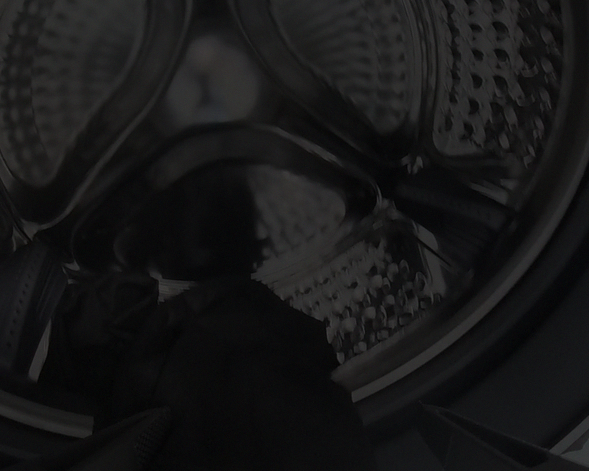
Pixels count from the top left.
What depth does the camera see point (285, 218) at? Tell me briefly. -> 31.7 cm, roughly.
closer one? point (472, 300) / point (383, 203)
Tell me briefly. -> Point (472, 300) is the nearer one.
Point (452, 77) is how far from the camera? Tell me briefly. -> Point (452, 77) sits about 23.9 cm away.
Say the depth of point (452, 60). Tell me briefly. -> Close to 23.1 cm.
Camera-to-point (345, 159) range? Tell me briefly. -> I'd estimate 29.6 cm.
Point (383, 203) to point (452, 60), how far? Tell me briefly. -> Roughly 18.9 cm.
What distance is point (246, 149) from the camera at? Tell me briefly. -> Somewhere near 25.4 cm.
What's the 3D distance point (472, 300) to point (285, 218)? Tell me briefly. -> About 22.8 cm apart.
